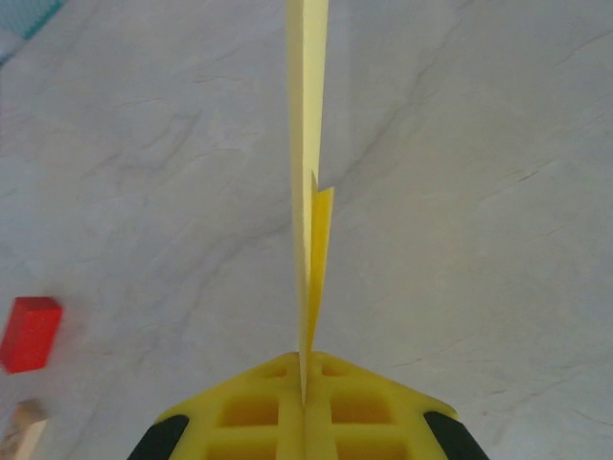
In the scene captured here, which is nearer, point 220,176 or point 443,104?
point 443,104

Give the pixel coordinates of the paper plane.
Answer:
(309,182)

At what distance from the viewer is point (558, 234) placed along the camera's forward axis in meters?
0.165

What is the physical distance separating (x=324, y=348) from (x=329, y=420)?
15.4cm

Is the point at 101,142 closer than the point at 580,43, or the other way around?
the point at 580,43

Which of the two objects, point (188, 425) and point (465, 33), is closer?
point (188, 425)

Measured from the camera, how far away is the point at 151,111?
32.2cm

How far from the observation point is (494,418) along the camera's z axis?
0.167 meters

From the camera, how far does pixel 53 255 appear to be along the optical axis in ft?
1.207

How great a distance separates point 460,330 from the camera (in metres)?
0.179

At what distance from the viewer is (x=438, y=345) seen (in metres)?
0.183

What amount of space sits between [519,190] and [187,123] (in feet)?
0.779

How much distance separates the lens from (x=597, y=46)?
0.168 m

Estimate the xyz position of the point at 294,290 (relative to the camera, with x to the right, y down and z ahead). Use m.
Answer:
(-0.004, 0.036, 0.227)

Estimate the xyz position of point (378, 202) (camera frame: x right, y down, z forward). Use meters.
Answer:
(0.043, -0.016, 0.209)

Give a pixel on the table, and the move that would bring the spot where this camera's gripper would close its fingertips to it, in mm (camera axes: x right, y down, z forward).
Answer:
(144,192), offset (-131, -68, 218)

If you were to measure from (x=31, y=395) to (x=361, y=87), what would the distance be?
400mm

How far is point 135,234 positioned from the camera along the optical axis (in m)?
0.309

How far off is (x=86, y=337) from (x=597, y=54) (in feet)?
1.292
